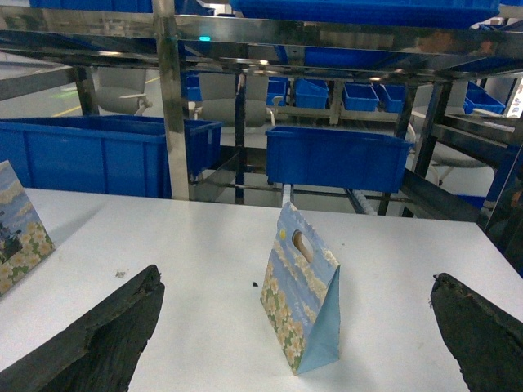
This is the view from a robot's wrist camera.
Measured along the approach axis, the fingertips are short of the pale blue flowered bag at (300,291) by 18 cm.
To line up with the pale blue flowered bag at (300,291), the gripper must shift right.
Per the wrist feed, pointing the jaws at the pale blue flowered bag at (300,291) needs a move down.
